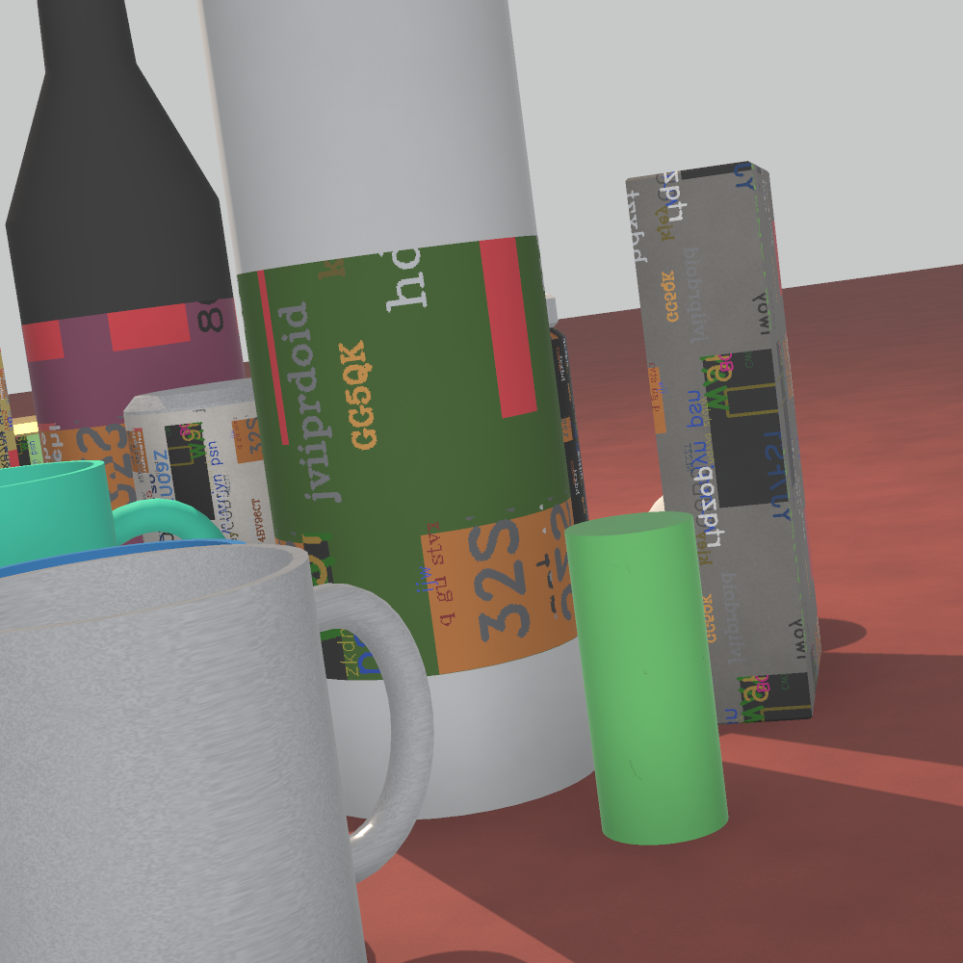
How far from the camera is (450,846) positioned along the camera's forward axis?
442mm

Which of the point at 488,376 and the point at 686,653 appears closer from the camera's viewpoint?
the point at 686,653

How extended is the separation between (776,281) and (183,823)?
325 mm

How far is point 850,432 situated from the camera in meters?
1.240

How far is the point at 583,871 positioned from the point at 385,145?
0.193 meters

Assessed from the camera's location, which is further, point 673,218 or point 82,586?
point 673,218

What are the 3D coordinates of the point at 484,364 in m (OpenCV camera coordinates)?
(0.001, -0.032, 0.459)

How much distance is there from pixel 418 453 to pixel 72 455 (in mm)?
182

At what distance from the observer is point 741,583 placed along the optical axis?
51.4cm

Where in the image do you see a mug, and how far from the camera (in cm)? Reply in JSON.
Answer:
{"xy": [192, 760], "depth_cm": 29.9}

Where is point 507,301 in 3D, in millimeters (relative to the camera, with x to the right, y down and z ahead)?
(7, -49, 465)

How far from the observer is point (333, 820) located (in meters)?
0.327

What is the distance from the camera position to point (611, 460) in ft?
4.144

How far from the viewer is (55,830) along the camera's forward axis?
0.295 m

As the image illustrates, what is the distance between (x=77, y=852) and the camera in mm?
296

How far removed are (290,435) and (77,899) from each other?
19.3 cm

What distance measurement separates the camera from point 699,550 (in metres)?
0.515

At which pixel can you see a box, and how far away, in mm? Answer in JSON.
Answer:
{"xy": [730, 428], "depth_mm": 508}

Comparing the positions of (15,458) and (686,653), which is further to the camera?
(15,458)
